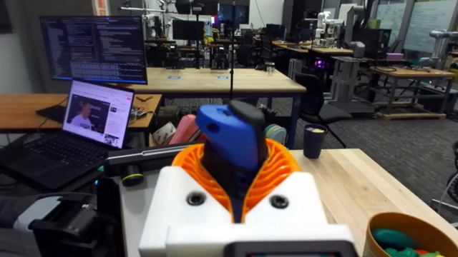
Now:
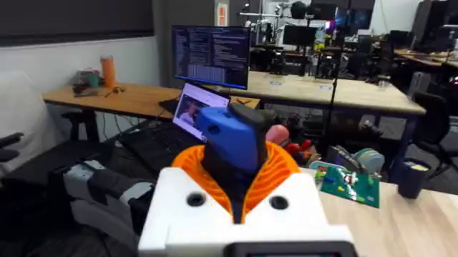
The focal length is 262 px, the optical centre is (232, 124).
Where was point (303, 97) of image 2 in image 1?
[204, 88]
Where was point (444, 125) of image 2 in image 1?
[320, 99]
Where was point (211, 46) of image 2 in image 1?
[97, 38]
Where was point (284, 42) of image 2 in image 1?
[174, 37]
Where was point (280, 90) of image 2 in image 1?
[180, 83]
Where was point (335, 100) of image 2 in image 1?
[234, 87]
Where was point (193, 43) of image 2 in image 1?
[73, 37]
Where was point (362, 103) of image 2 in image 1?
[257, 87]
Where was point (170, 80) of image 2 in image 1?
[47, 84]
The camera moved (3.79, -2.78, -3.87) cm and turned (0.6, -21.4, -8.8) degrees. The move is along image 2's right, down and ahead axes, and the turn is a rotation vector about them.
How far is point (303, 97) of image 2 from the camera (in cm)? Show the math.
In image 1: (204, 88)
Lens distortion: small
Without the rotation = (204, 88) rotated by (-0.6, 21.4, 8.8) degrees = (309, 93)
Disparity in x = 309 − 303 = 6 px, too small to triangulate
Depth ≈ 208.0 cm
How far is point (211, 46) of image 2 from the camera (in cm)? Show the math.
In image 1: (97, 38)
Lens distortion: small
Without the rotation = (97, 38) rotated by (-0.6, 21.4, 8.8) degrees = (218, 39)
Disparity in x = 218 − 211 = 7 px, too small to triangulate
Depth ≈ 161.0 cm
